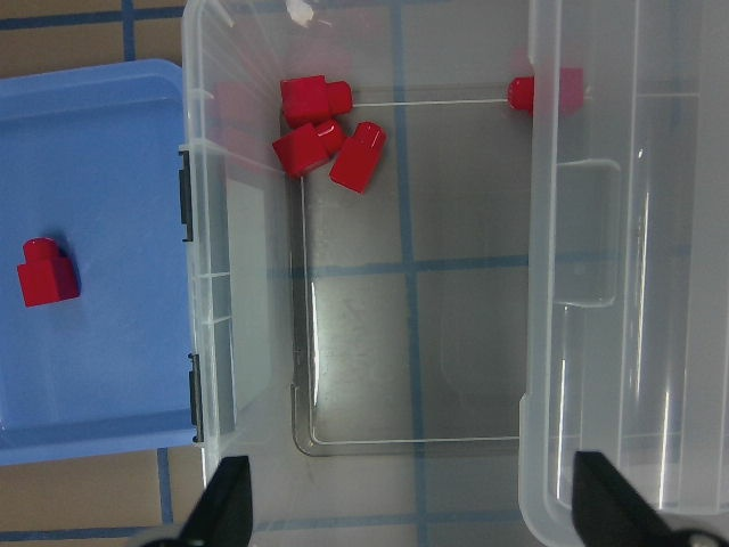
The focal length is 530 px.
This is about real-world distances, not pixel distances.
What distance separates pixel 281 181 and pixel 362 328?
0.485 ft

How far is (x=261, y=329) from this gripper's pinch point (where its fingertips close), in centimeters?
24.7

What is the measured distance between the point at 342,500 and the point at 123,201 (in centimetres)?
33.9

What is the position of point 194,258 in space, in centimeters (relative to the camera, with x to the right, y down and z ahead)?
(-10.0, -0.8, 30.0)

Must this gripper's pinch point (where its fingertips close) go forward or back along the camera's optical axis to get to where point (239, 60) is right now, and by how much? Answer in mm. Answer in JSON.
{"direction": "forward", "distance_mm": 186}

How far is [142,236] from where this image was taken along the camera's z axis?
47.8 centimetres

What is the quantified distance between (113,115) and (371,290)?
27.9 cm

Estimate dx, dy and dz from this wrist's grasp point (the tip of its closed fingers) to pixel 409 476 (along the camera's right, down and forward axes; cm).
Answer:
(2.5, 12.9, 32.4)

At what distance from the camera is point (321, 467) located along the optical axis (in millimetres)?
485

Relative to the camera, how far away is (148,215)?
1.565 ft

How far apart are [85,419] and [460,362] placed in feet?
1.15

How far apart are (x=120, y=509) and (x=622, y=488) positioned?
503 millimetres

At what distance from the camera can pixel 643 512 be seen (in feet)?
0.37

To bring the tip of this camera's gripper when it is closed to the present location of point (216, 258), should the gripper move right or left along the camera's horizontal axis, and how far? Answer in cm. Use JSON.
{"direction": "left", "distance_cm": 10.2}

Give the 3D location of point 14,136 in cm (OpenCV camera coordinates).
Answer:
(-32.1, -12.3, 47.3)

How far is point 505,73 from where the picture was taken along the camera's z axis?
454mm

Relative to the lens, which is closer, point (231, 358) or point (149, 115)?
point (231, 358)

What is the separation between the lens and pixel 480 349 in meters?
0.48

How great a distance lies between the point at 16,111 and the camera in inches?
18.33

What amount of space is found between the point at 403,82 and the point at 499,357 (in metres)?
0.26

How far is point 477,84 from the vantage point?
457 mm

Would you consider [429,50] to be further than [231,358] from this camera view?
Yes

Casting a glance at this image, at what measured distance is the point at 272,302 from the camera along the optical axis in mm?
417

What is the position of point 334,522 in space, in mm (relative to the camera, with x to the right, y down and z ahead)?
(-33, 232, 489)
